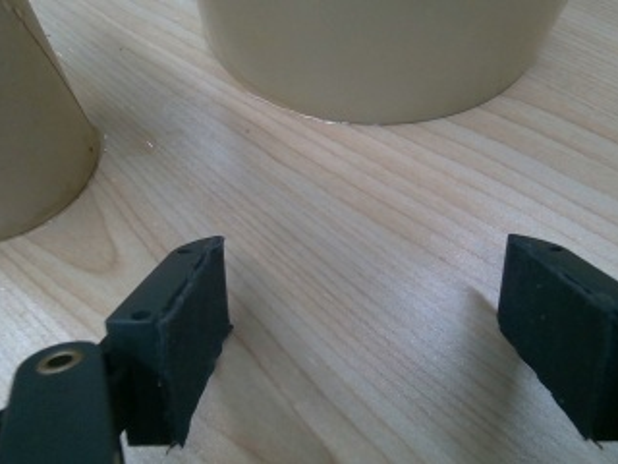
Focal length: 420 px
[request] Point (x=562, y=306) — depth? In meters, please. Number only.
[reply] 0.068
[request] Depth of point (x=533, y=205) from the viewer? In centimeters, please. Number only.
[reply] 12.0
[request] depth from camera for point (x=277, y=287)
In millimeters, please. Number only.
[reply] 110
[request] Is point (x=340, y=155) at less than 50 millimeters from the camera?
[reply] nope
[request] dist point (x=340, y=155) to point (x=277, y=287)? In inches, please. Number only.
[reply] 1.9
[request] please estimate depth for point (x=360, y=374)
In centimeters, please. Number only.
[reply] 9.8
